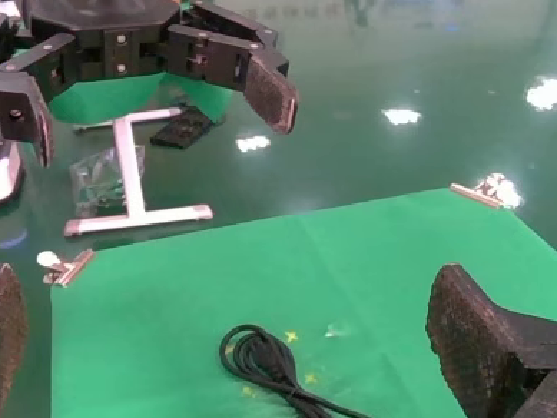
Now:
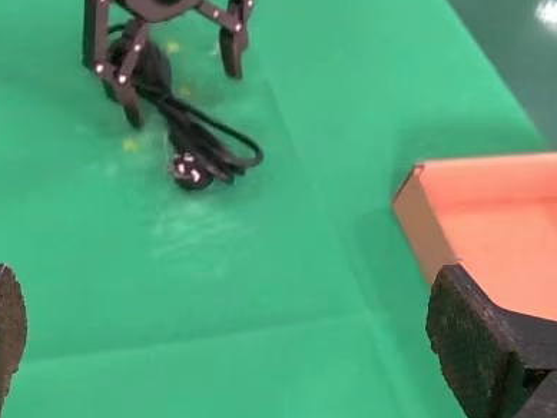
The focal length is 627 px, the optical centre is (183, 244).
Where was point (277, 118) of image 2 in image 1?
[402, 390]
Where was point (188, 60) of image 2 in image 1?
[307, 346]
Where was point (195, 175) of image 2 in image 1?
out of view
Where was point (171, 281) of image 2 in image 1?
out of view
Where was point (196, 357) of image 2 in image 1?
out of view
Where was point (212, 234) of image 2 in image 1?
out of view
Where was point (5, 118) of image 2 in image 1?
out of view
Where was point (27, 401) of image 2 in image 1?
out of view
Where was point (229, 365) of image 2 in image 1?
out of view
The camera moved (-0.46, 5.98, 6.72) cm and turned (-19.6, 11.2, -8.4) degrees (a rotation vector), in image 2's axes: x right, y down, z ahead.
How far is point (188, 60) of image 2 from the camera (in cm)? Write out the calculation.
Same point in image 1: (307, 346)
Lens distortion: small
Without the rotation = (307, 346) rotated by (19.6, -11.2, 8.4) degrees = (182, 137)
Shift in y = 137 - 60 = 77 px
Pixels from centre = 137 - 244 = -107 px
Depth = (focal length × move down - pixels from centre × move ahead) / shift = (627 × 5.98 - (-107) × 6.72) / 77 = (3749.46 - (-719.04)) / 77 = 4468.5 / 77 = 58.0 cm
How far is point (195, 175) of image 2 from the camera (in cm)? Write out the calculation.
Same point in image 1: out of view, so can't triangulate
Depth ≈ 46.5 cm
